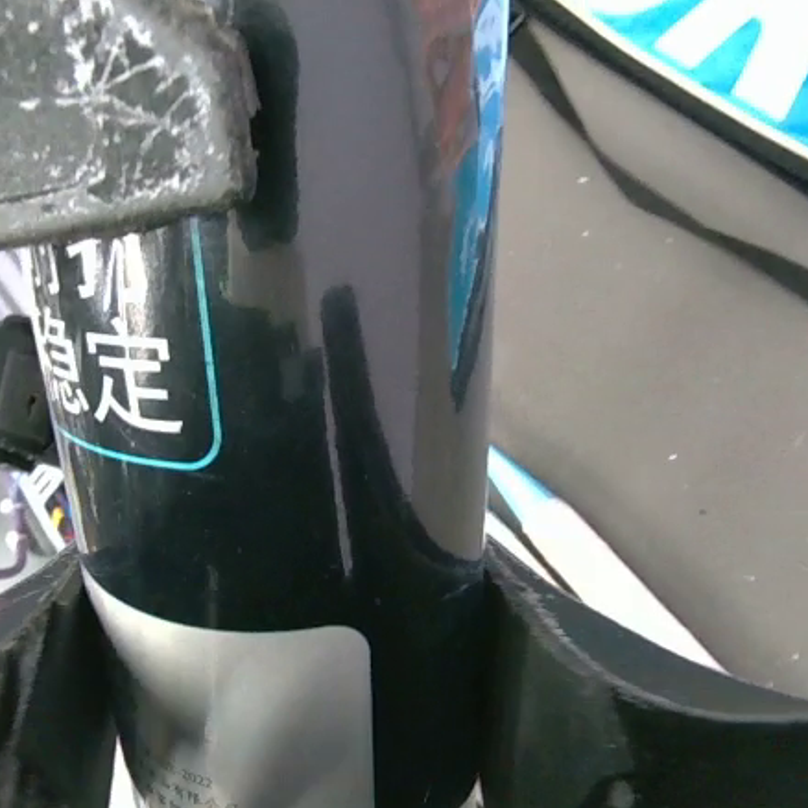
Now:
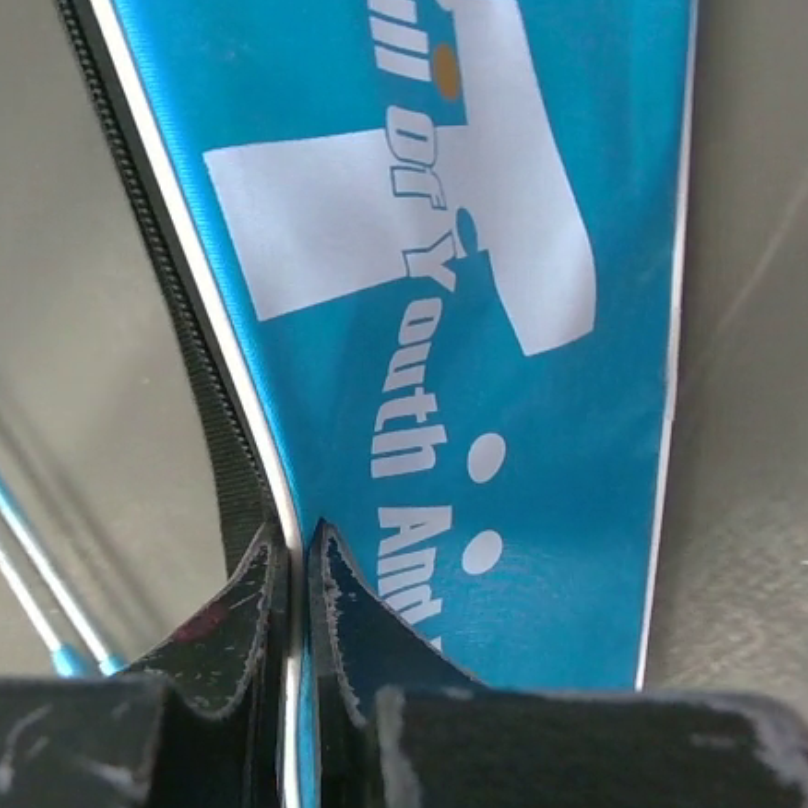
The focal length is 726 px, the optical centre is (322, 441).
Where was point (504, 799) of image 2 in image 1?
on the gripper
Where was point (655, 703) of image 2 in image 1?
on the gripper
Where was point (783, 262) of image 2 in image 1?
out of view
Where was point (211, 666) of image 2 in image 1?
on the gripper
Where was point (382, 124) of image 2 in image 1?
out of view
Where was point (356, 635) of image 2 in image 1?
on the gripper
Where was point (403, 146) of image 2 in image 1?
out of view
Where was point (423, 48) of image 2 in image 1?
out of view
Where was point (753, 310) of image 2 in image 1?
out of view
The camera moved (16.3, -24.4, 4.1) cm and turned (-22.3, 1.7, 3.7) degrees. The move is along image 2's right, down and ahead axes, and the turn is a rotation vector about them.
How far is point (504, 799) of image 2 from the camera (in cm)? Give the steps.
Same point in image 1: it moves with the camera, so can't triangulate
Depth by eye ≈ 3.1 cm
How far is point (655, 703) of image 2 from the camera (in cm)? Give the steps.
Same point in image 1: it moves with the camera, so can't triangulate
Depth by eye ≈ 3.4 cm
